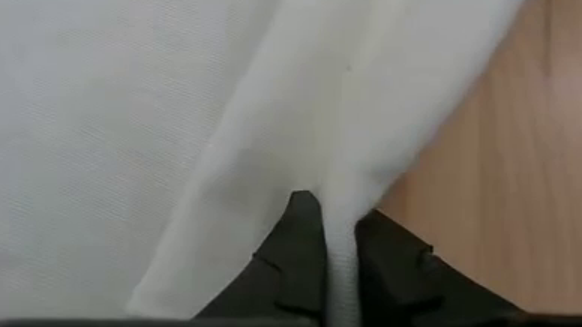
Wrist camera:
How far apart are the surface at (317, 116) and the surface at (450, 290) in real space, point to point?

73 millimetres

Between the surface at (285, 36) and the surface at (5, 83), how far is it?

72 millimetres

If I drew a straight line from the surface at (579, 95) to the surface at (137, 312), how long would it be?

160 millimetres

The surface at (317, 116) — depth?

130 millimetres

